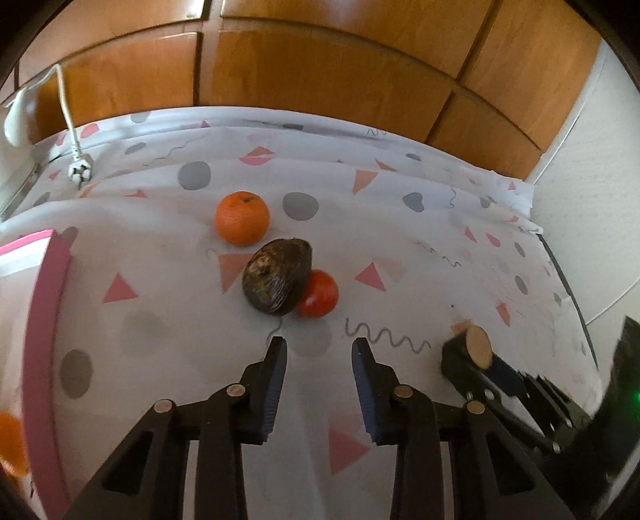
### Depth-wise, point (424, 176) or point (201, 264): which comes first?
Point (201, 264).

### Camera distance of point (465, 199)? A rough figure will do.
27 centimetres.

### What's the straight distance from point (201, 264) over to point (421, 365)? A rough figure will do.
17 centimetres.

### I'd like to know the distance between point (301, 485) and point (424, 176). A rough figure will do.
37 centimetres.

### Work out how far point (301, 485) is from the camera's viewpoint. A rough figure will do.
9 centimetres.

